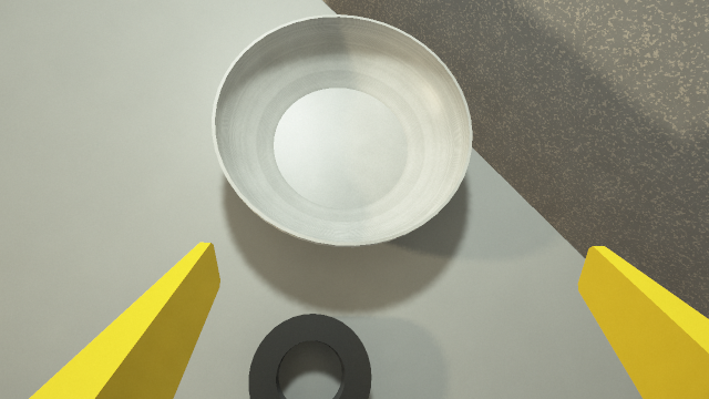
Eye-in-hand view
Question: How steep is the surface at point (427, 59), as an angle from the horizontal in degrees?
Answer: 78°.

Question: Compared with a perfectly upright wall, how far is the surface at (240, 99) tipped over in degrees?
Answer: 39°.

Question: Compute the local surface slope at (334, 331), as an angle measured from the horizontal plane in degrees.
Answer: 0°.

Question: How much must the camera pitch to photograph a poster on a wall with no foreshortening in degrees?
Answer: 70°.

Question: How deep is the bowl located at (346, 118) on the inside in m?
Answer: 0.03 m.

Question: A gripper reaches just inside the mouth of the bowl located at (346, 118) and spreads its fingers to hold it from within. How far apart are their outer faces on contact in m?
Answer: 0.13 m.

